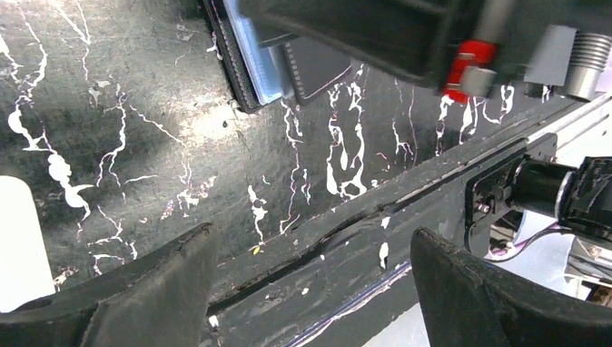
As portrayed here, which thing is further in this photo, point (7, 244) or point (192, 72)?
point (192, 72)

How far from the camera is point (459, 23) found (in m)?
0.11

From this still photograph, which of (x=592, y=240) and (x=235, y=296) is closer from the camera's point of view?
(x=235, y=296)

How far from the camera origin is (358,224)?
1.104 ft

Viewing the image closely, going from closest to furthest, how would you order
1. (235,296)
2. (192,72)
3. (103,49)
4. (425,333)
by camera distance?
(103,49) < (192,72) < (235,296) < (425,333)

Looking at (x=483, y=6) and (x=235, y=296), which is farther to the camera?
(x=235, y=296)

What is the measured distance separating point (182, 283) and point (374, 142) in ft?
0.75

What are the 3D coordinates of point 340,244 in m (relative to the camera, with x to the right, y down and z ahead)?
(0.029, 0.060, 0.326)

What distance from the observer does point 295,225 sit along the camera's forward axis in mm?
287

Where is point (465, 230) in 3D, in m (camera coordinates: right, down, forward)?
(0.183, 0.065, 0.442)

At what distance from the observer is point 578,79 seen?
458 millimetres

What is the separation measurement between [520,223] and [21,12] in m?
0.54

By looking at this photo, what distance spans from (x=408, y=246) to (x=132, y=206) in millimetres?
265

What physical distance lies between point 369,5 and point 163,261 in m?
0.10

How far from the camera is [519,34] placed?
0.338 ft

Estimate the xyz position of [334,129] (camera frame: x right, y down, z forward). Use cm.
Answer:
(2.1, -3.2, 28.8)

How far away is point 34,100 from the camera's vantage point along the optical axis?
0.18 meters

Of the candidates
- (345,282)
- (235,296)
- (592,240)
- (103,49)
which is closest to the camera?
(103,49)

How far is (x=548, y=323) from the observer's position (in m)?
0.06

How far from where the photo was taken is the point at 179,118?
0.22 meters

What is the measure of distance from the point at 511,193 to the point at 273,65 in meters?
0.36

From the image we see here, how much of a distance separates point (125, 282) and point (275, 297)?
21.9cm

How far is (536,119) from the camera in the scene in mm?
481
